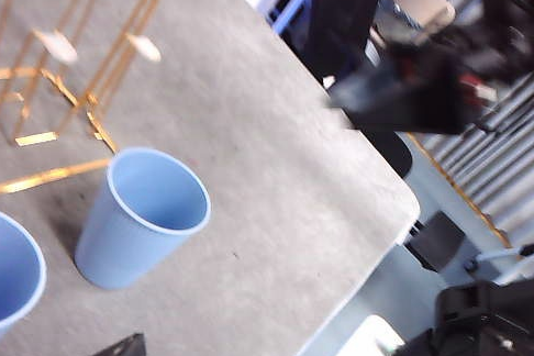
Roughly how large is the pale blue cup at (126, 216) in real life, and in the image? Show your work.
True span: about 11.9 cm
Edges: (75, 258), (188, 168)
Span in the image = sqrt((188 - 75)^2 + (258 - 168)^2) = 144 px
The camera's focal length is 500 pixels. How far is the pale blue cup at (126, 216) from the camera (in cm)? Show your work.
Depth = focal length * true span / span in the image = 500 * 11.9 / 144 = 41.3 cm
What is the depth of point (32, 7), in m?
0.559
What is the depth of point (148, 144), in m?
0.555
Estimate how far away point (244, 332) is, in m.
0.493
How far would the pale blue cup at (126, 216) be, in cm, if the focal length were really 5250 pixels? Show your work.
Depth = focal length * true span / span in the image = 5250 * 11.9 / 144 = 433.9 cm
